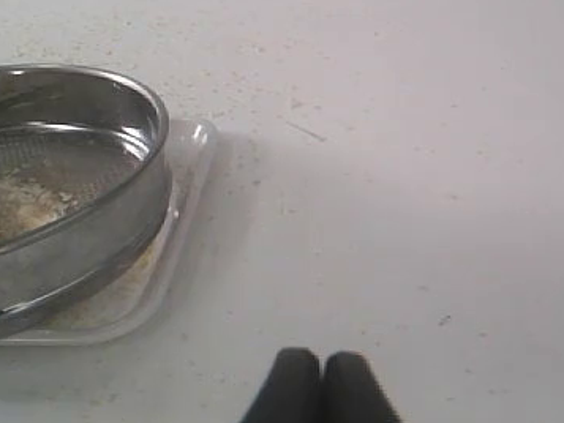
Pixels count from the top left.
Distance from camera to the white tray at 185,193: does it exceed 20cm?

yes

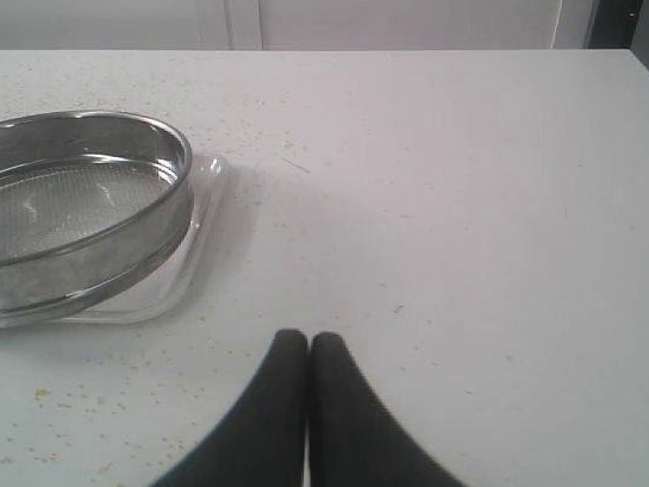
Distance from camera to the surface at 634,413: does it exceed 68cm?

no

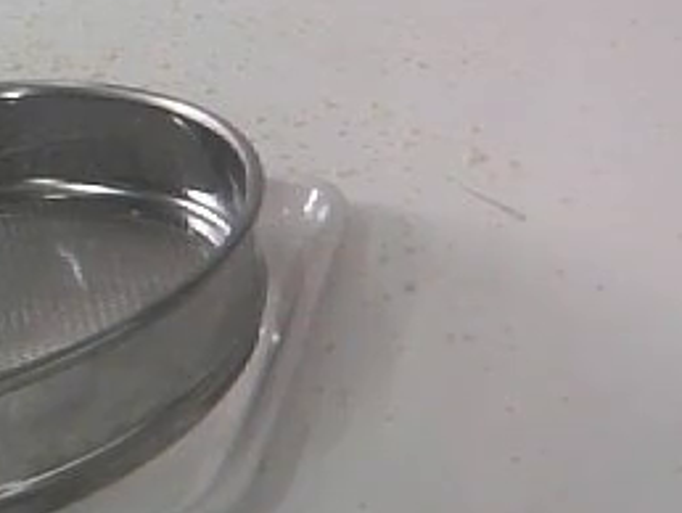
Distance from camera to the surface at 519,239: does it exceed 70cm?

no

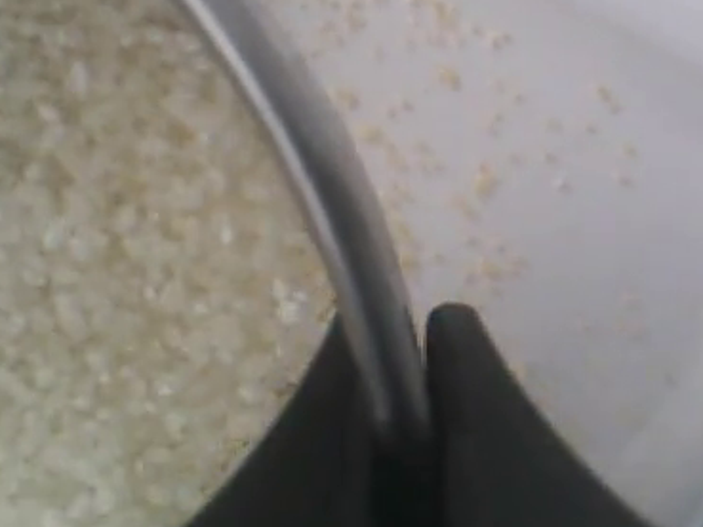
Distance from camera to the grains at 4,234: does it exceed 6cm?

yes

